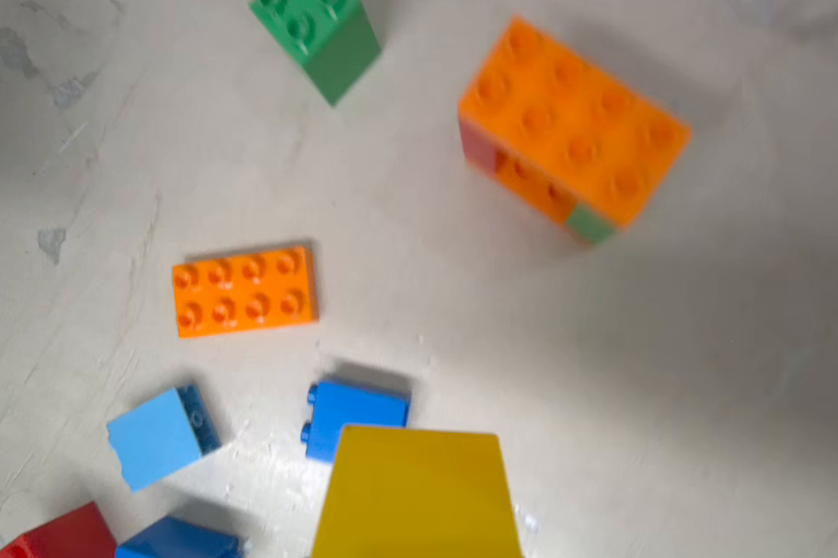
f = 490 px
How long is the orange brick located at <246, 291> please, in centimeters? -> 6.5
